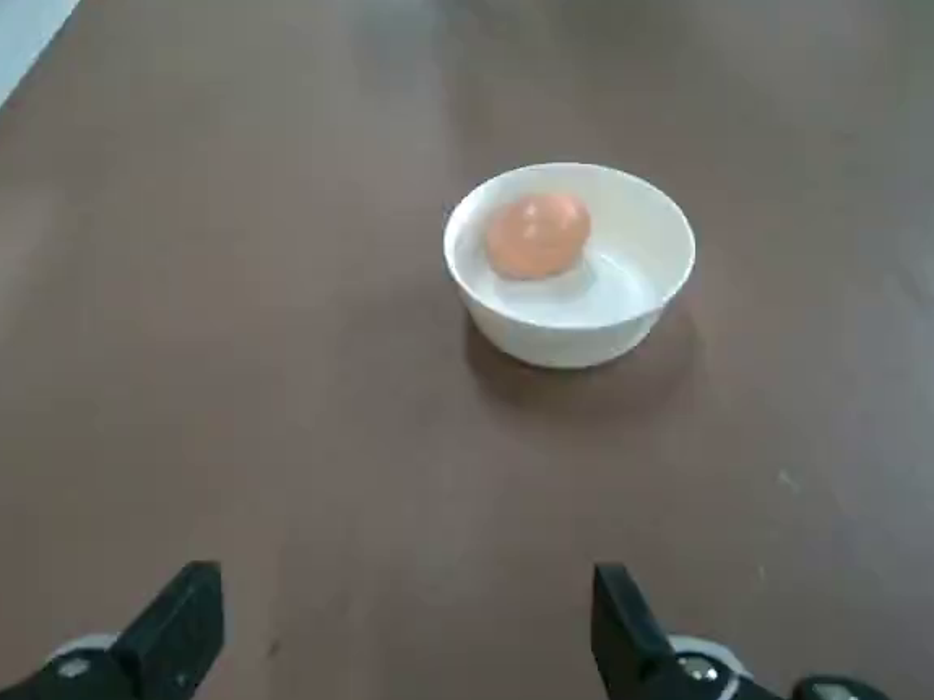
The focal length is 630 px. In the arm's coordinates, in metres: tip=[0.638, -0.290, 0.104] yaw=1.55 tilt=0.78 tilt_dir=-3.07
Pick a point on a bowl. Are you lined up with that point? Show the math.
Bowl: pixel (616, 281)
Where the gripper would land if it went straight down: (451, 668)
Gap right in the picture ~ 0.090 m
Gap up in the picture ~ 0.192 m
Picture right, in the arm's axes = (cos(yaw), sin(yaw)) = (cos(1.55), sin(1.55)) = (0.021, 1.000)
Picture up, in the arm's axes = (-sin(yaw), cos(yaw)) = (-1.000, 0.021)
Move = gap right * picture right + gap up * picture up = 0.090 * (0.021, 1.000) + 0.192 * (-1.000, 0.021) = (-0.190, 0.094) m
New position = tip + move = (0.638, -0.290) + (-0.190, 0.094) = (0.448, -0.196) m
Length of the move = sqrt((-0.190)**2 + 0.094**2) = 0.212 m
Lined up (within 0.02 m)? 0.212 >= 0.02, so no
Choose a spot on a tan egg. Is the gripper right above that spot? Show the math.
Tan egg: pixel (536, 236)
Where the gripper would land if it went straight down: (451, 668)
Gap right in the picture ~ 0.048 m
Gap up in the picture ~ 0.205 m
Picture right, in the arm's axes = (cos(yaw), sin(yaw)) = (cos(1.55), sin(1.55)) = (0.021, 1.000)
Picture up, in the arm's axes = (-sin(yaw), cos(yaw)) = (-1.000, 0.021)
Move = gap right * picture right + gap up * picture up = 0.048 * (0.021, 1.000) + 0.205 * (-1.000, 0.021) = (-0.204, 0.052) m
New position = tip + move = (0.638, -0.290) + (-0.204, 0.052) = (0.434, -0.238) m
Length of the move = sqrt((-0.204)**2 + 0.052**2) = 0.211 m
Lined up (within 0.02 m)? 0.211 >= 0.02, so no
